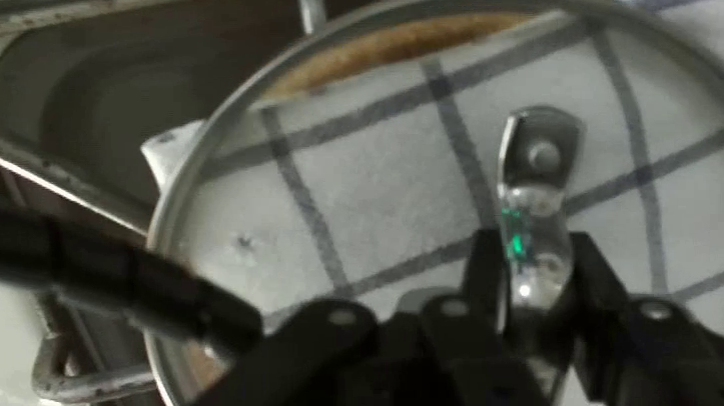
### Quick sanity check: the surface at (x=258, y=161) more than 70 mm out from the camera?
Yes.

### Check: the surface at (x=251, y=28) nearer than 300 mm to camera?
Yes.

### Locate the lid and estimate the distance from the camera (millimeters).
(x=391, y=197), 168 mm

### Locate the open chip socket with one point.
Open chip socket not visible.

